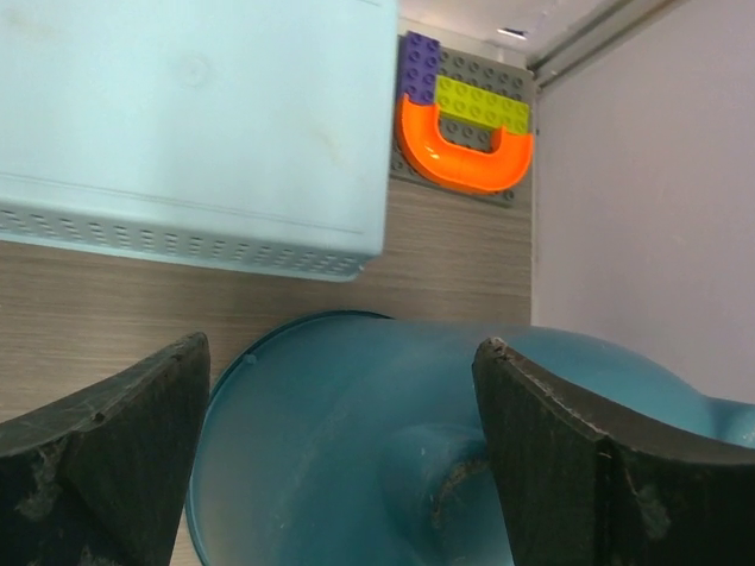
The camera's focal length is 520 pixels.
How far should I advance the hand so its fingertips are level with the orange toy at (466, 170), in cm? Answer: around 27.4 cm
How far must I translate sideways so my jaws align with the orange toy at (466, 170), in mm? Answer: right 103 mm
